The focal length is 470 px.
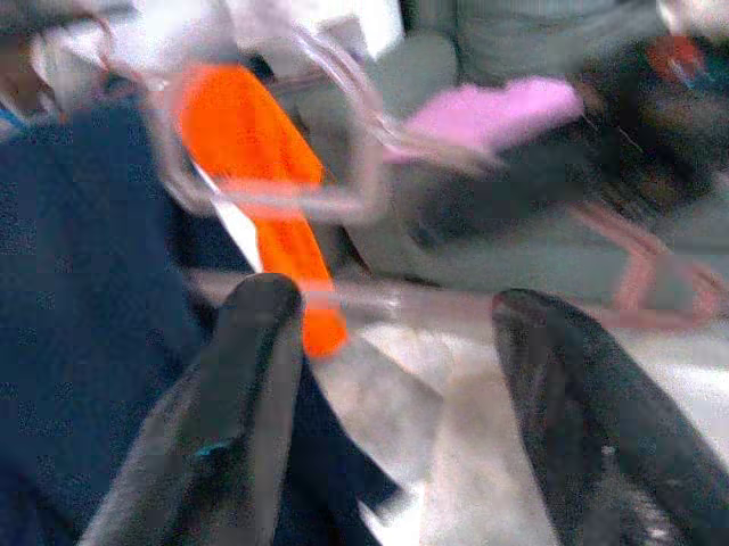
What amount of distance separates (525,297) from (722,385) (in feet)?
3.300

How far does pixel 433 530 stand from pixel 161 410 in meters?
0.855

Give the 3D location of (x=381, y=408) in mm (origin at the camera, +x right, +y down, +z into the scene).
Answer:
(29, 292, 968)

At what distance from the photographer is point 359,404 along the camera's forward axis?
38.81 inches

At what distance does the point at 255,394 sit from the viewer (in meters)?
0.062

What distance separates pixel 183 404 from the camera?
62mm

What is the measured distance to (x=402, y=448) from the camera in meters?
0.897

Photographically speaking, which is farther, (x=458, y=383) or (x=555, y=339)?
(x=458, y=383)

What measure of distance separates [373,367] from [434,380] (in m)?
0.147

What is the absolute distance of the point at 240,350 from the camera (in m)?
0.070

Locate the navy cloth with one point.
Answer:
(80, 284)

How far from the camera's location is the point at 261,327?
76 millimetres

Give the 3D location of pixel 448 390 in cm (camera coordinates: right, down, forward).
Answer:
(17.1, 25.3, 96.6)

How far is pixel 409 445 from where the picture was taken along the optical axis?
898 millimetres

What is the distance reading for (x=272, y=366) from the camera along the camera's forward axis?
0.069 meters

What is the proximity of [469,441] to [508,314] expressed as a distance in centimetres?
86.9
